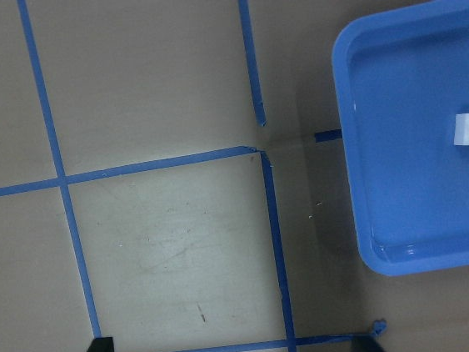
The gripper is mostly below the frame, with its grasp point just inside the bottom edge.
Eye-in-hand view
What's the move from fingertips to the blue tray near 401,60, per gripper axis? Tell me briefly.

Approximately 19.1 centimeters right, 17.6 centimeters up and 26.6 centimeters forward.

